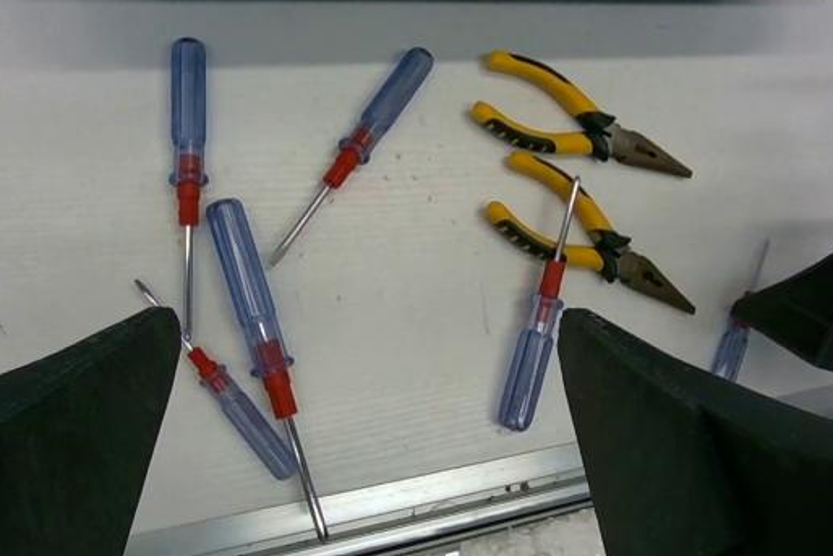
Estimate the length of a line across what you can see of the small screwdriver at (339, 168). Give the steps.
Physical size ~ 15.5 cm
Opposite edges: (269, 263), (427, 52)
Apparent size = sqrt((427 - 269)**2 + (263 - 52)**2) = 264 px
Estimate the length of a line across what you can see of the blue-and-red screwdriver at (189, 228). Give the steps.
Physical size ~ 16.0 cm
Opposite edges: (189, 38), (189, 337)
Apparent size = 337 - 38 = 299 px
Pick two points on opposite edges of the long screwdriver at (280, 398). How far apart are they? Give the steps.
Physical size ~ 18.8 cm
Opposite edges: (223, 199), (322, 540)
Apparent size = sqrt((322 - 223)**2 + (540 - 199)**2) = 355 px
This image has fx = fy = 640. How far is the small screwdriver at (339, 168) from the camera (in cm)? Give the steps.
Depth = focal length * physical size / apparent size = 640 * 15.5 / 264 = 37.6 cm
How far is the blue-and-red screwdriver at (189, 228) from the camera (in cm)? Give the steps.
Depth = focal length * physical size / apparent size = 640 * 16.0 / 299 = 34.2 cm
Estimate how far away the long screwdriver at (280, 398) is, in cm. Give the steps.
Depth = focal length * physical size / apparent size = 640 * 18.8 / 355 = 33.9 cm
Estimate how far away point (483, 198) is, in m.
0.391
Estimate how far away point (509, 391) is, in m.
0.370
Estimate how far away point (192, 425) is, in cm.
32.7
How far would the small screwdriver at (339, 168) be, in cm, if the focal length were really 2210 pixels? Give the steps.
Depth = focal length * physical size / apparent size = 2210 * 15.5 / 264 = 129.8 cm
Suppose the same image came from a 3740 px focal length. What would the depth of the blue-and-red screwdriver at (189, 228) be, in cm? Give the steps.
Depth = focal length * physical size / apparent size = 3740 * 16.0 / 299 = 200.1 cm
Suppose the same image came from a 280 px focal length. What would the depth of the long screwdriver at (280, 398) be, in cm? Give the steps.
Depth = focal length * physical size / apparent size = 280 * 18.8 / 355 = 14.8 cm
